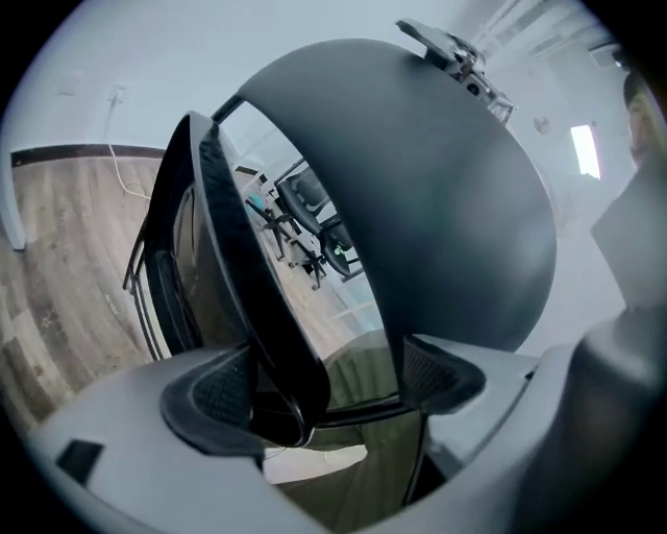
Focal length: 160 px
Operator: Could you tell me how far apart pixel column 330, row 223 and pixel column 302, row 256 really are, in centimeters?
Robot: Looks like 65.9 cm.
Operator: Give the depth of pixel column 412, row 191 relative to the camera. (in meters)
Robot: 0.096 m, roughly.
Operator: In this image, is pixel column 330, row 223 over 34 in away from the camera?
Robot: Yep.
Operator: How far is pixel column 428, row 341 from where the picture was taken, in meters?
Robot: Somewhere near 0.076 m.
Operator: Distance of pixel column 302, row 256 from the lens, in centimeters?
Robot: Its depth is about 197.6 cm.
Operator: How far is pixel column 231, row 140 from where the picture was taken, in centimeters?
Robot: 79.7 cm from the camera.
